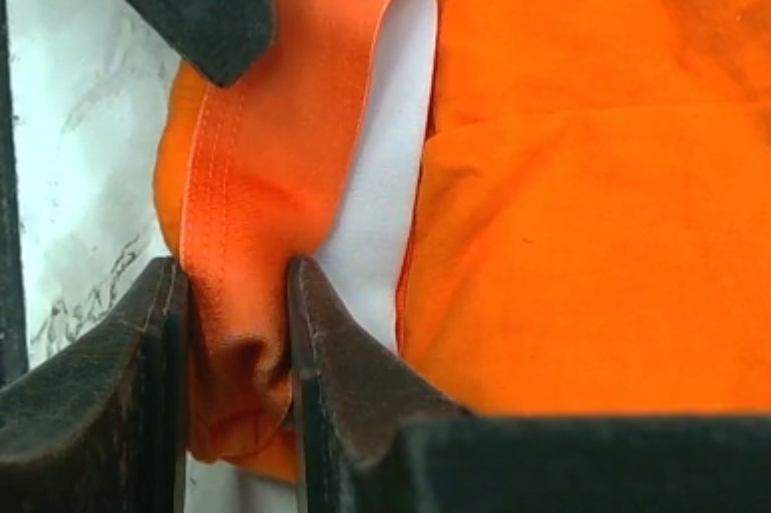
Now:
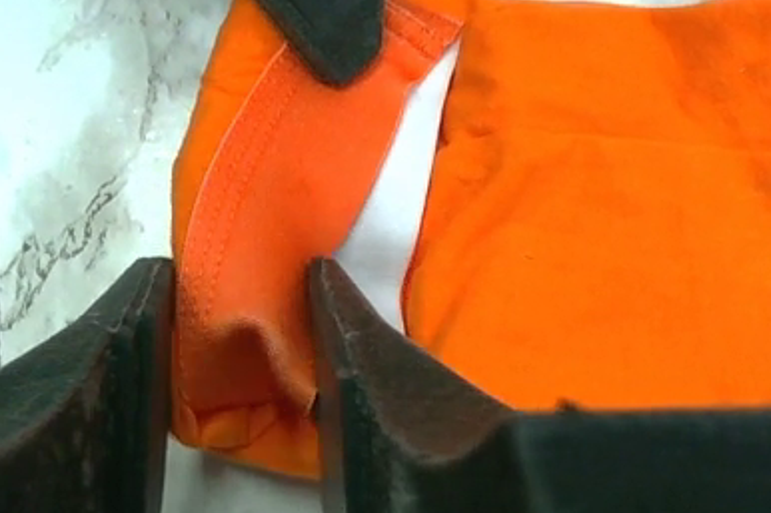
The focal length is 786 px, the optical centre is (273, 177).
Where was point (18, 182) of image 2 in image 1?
[46, 245]
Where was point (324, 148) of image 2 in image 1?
moved
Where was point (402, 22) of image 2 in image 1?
moved
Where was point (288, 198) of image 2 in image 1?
moved
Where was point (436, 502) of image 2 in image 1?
on the gripper
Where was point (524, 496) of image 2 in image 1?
on the gripper
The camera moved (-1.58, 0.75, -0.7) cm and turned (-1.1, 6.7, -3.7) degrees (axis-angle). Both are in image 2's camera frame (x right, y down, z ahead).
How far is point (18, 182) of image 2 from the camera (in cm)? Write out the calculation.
Same point in image 1: (46, 245)
Lens distortion: small
With the camera's turn undone = (46, 245) rotated by (1.1, -6.7, 3.7) degrees = (-61, 214)
Disparity in x = -61 - 18 = -79 px
Pixels from centre = -61 - 273 = -334 px
Depth = (focal length · move right - pixels from centre · move ahead) / disparity = (786 · (-1.58) - (-334) · (-0.7)) / (-79) = (-1241.88 - 233.8) / (-79) = -1475.68 / (-79) = 18.7 cm
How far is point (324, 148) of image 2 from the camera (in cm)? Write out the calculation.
Same point in image 1: it moved, so can't triangulate
Depth by eye ≈ 15.1 cm
